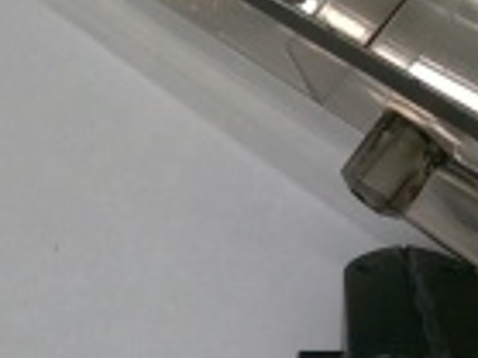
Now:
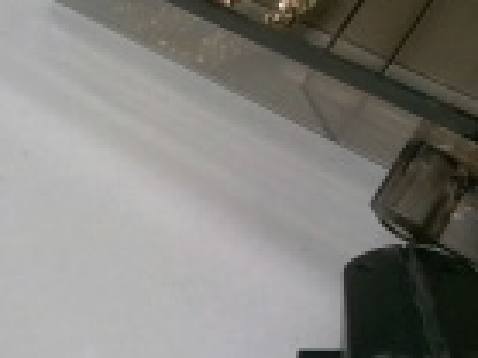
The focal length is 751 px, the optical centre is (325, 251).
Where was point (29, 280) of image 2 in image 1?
[125, 83]
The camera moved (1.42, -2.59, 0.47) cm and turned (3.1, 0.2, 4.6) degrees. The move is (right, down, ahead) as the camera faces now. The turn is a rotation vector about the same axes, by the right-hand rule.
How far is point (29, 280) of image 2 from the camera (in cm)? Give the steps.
In image 1: (125, 83)
Lens distortion: small
With the camera's turn undone = (125, 83) rotated by (-3.1, -0.2, -4.6) degrees = (113, 141)
Parallax in y = 141 - 280 = -139 px
Pixels from centre = 141 - 251 = -110 px
Depth = (focal length × move down - pixels from centre × move ahead) / parallax = (751 × (-2.59) - (-110) × 0.47) / (-139) = (-1945.09 - (-51.7)) / (-139) = -1893.39 / (-139) = 13.6 cm
